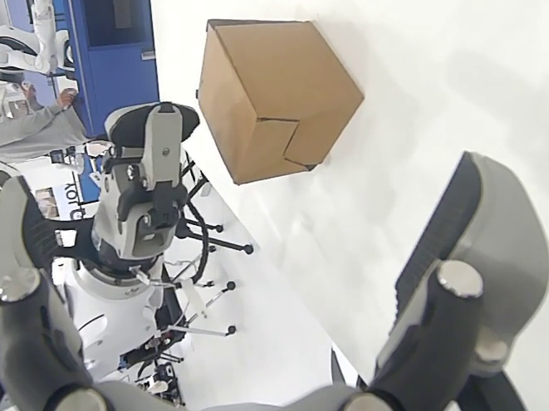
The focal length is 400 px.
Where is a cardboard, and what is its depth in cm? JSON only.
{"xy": [277, 97], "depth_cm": 25.8}
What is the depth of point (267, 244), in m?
0.444
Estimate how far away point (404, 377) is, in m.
0.065
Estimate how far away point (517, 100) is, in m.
0.178
